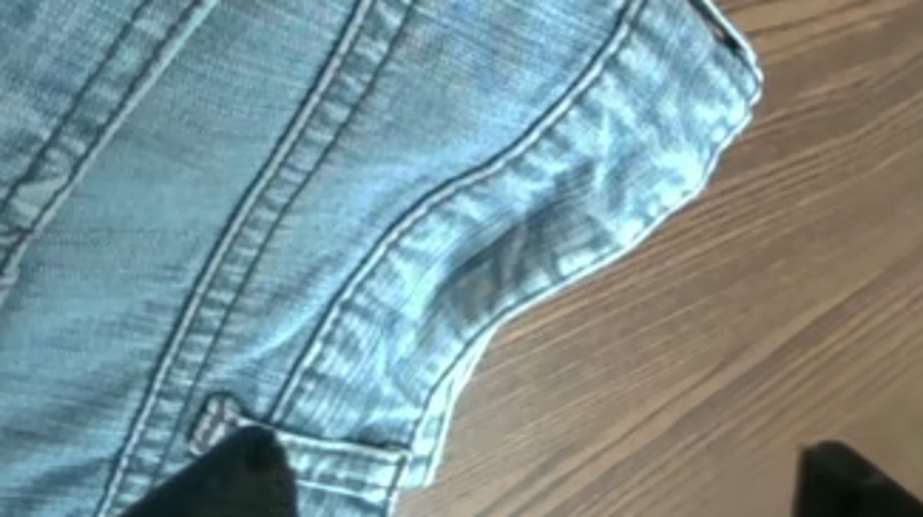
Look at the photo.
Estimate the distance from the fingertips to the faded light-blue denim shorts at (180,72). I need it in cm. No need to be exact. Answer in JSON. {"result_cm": 13}
